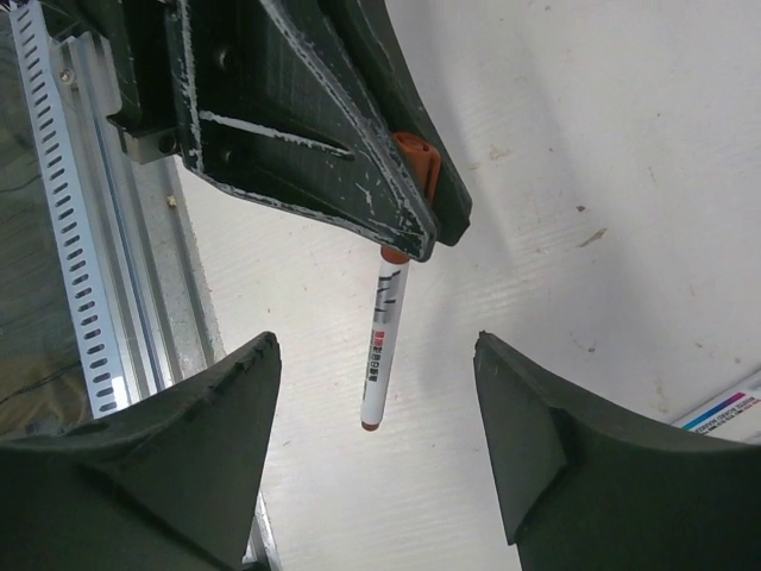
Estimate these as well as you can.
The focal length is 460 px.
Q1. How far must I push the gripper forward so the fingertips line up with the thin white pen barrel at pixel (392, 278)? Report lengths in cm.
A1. 2.4cm

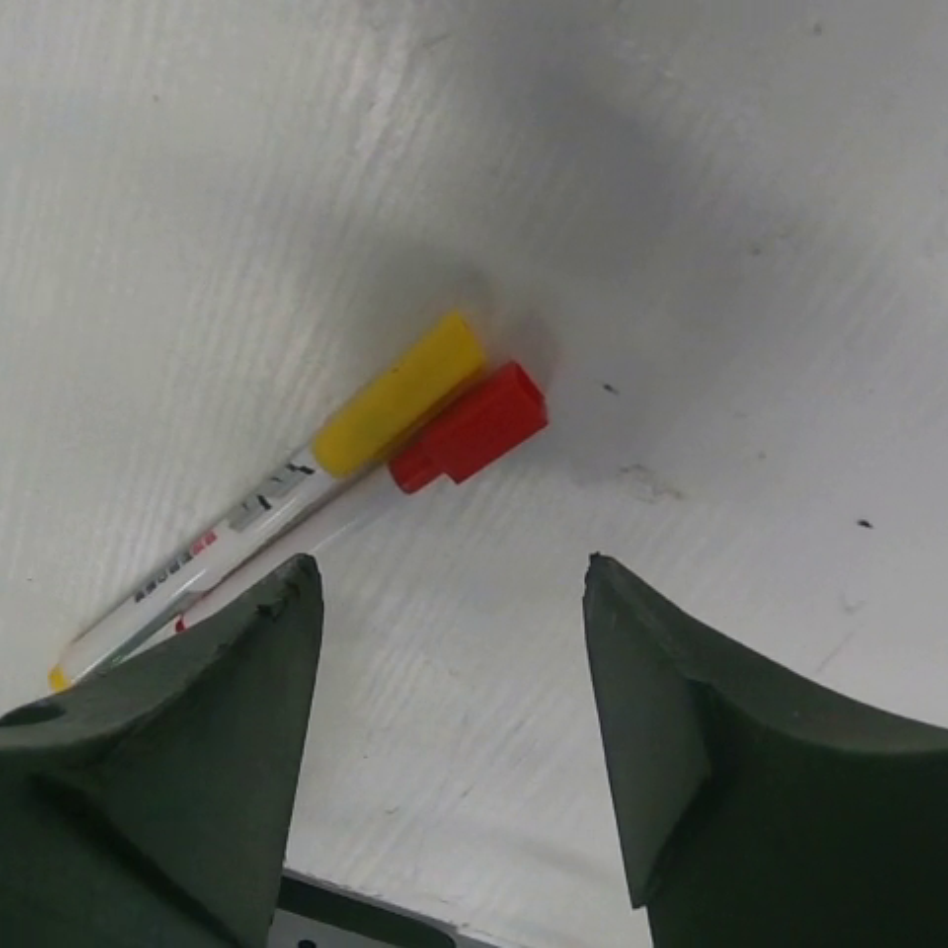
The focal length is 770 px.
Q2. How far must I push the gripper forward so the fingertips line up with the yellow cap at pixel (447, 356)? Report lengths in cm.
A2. 3.1cm

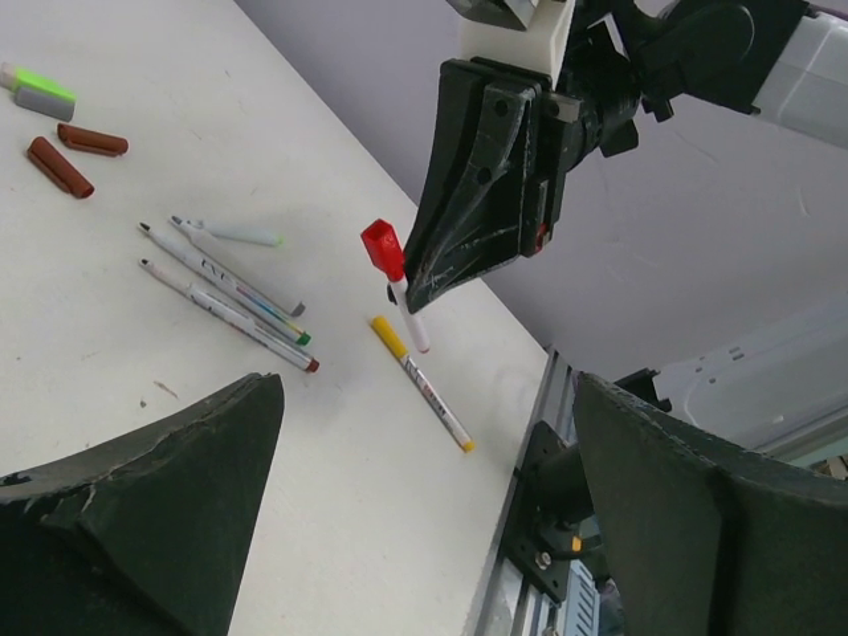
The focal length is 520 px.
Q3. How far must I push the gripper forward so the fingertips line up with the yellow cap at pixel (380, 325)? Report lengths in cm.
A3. 21.1cm

